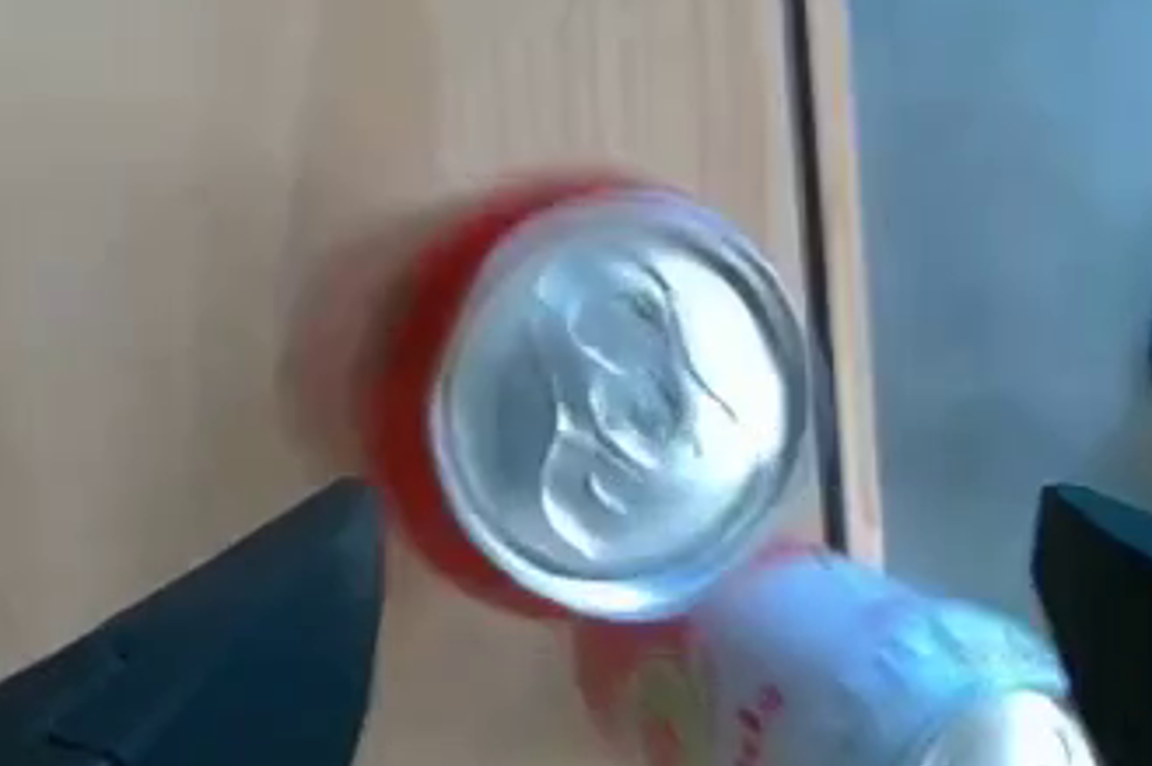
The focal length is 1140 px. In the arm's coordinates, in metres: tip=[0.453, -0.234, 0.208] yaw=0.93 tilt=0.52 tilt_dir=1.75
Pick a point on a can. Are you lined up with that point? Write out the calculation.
Can: at (590, 389)
Spot straight below the gripper: (506, 455)
Error right in the image ≈ 0.014 m
Error up in the image ≈ 0.011 m
Image right, in the arm's axes = (cos(yaw), sin(yaw)) = (cos(0.93), sin(0.93)) = (0.598, 0.802)
Image up, in the arm's axes = (-sin(yaw), cos(yaw)) = (-0.802, 0.598)
Move = error right × image right + error up × image up = 0.014 × (0.598, 0.802) + 0.011 × (-0.802, 0.598) = (0.000, 0.018) m
Target = tip + move = (0.453, -0.234) + (0.000, 0.018) = (0.453, -0.216) m
Length of the move = √(0.000² + 0.018²) = 0.018 m
Lined up (within 0.02 m)? 0.018 < 0.02, so yes
